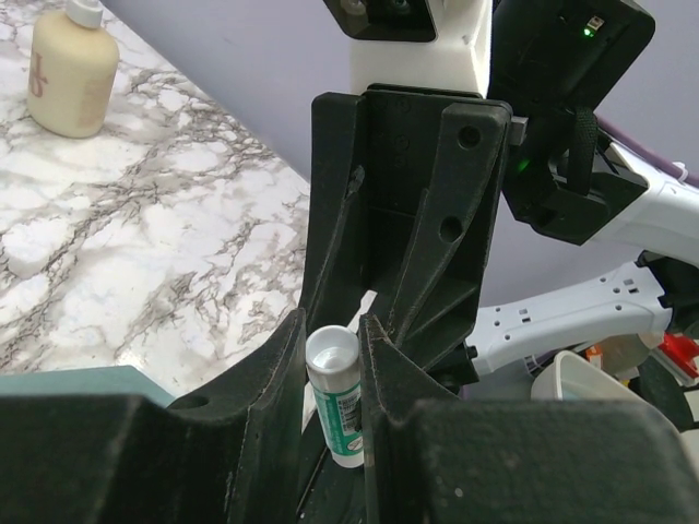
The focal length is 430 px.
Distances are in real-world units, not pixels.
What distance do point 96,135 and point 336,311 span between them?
499 mm

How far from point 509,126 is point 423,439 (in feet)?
0.486

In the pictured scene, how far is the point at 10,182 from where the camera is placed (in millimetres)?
434

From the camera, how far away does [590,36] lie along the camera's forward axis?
7.61 inches

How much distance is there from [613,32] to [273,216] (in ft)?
1.644

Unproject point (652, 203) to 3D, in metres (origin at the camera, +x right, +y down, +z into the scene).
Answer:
(0.204, -0.043, 0.288)

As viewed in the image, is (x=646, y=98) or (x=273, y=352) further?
(x=646, y=98)

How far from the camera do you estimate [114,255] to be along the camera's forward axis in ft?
1.489

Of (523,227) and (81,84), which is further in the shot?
(523,227)

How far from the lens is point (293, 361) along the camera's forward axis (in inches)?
3.93

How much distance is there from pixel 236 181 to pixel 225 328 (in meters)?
0.246

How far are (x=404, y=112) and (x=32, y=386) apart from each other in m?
0.364

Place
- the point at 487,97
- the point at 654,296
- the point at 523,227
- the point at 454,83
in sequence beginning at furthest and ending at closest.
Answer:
1. the point at 523,227
2. the point at 654,296
3. the point at 487,97
4. the point at 454,83

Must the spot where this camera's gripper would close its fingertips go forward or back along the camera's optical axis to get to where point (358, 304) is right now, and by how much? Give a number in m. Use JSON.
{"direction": "forward", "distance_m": 0.065}

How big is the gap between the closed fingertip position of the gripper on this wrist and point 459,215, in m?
0.059

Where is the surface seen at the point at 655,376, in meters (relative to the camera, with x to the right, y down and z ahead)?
(1.112, 0.399, 1.550)

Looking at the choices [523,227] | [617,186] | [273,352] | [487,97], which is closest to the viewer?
[273,352]

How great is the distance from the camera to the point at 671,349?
3.848ft

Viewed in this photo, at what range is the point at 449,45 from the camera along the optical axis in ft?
0.526

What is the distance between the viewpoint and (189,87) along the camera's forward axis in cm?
69.4

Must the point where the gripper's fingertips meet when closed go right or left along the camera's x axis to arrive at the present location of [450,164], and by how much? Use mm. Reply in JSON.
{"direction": "right", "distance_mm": 42}

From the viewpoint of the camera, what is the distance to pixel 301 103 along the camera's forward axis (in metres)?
0.714

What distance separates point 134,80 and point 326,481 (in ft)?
2.375

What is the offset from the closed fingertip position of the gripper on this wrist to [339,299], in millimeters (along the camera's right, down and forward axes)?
(1, -4, 39)

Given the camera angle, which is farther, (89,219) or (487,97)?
(89,219)

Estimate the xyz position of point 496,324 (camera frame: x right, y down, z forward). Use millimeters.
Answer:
(155, 62, 461)

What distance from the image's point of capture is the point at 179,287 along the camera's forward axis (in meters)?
0.477
